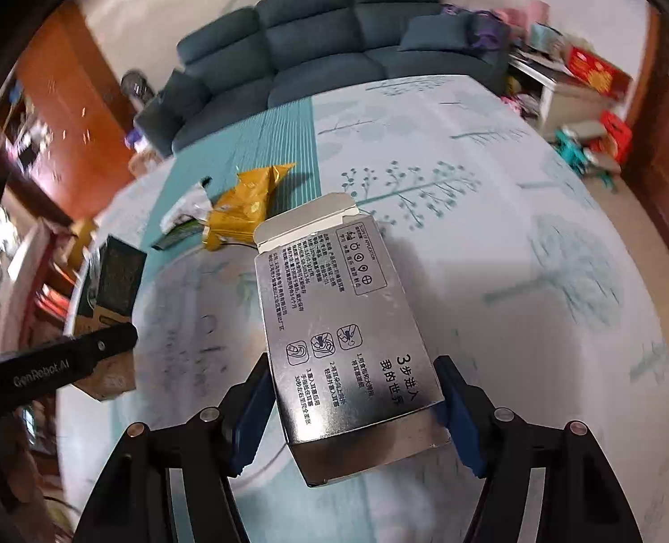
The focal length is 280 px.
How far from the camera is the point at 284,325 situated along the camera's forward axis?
0.364ft

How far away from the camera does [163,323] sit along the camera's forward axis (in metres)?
0.168

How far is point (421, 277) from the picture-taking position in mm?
141

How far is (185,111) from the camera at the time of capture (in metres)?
1.303

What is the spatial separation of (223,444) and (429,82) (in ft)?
1.187

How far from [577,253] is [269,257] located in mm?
184

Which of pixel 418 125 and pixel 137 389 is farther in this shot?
pixel 418 125

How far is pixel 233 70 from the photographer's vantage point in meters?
1.365

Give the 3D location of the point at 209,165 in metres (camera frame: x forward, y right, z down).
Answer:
(0.255, -0.133, -0.114)

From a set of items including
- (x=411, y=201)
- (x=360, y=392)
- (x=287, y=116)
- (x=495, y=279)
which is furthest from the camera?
(x=287, y=116)

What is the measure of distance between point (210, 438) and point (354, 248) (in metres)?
0.099

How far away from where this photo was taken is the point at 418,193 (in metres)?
0.170

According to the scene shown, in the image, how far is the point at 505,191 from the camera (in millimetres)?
157

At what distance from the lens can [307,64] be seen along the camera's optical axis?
1.176 m

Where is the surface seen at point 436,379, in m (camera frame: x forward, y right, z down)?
(0.088, 0.036, 0.038)

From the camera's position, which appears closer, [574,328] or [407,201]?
[574,328]

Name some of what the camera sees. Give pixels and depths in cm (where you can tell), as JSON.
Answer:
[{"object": "silver cardboard box", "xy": [339, 325], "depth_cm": 10.8}, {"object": "yellow wrapper", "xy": [245, 201]}, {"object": "white wrapper", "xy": [185, 209], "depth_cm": 20.8}]

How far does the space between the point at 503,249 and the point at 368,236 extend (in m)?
0.081
